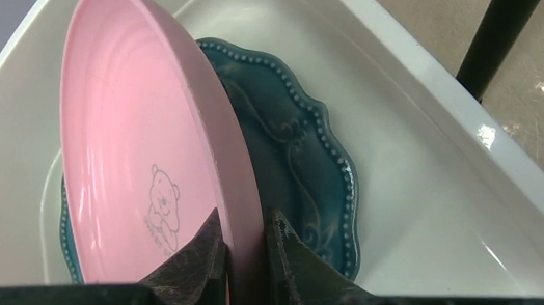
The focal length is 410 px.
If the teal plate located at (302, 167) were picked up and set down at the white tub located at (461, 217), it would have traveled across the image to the right.
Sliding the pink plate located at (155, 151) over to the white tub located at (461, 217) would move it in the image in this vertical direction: down.
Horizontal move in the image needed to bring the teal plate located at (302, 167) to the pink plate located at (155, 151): left.
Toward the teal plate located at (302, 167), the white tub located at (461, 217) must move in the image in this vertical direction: up.
